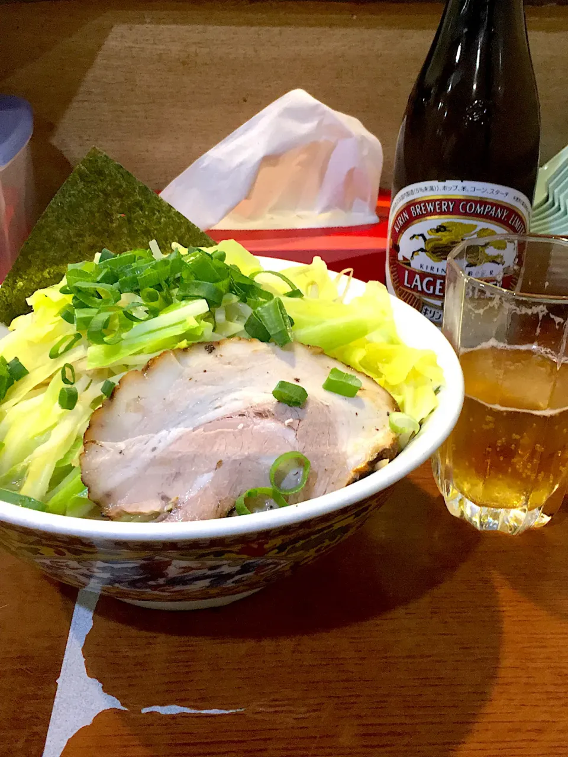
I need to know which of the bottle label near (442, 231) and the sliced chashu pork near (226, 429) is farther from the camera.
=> bottle label
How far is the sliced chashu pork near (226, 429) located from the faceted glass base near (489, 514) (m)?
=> 0.144
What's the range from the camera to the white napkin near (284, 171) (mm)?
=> 577
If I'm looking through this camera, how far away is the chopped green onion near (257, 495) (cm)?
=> 28.2
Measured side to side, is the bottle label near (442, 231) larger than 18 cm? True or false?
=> false
